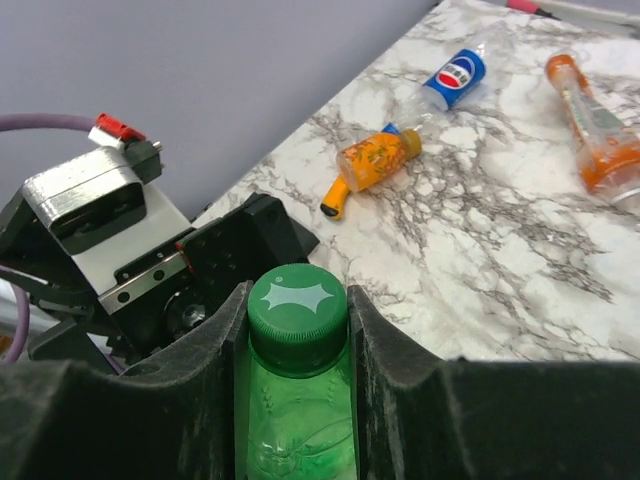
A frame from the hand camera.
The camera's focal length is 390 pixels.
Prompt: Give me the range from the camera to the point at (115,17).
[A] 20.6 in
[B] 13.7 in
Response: A

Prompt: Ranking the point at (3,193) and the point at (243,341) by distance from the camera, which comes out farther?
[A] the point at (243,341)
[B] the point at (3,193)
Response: B

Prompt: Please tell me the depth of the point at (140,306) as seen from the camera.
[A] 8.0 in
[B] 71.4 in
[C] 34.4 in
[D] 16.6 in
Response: A

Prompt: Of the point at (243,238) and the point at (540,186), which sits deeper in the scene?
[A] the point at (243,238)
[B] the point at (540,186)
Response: B

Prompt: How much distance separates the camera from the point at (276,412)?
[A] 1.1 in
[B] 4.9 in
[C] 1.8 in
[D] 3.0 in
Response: B

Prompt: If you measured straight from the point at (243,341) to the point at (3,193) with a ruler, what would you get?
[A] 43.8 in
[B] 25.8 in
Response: B

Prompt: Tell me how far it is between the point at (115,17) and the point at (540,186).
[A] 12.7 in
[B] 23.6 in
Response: B

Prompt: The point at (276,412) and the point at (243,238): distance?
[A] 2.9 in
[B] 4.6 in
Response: B

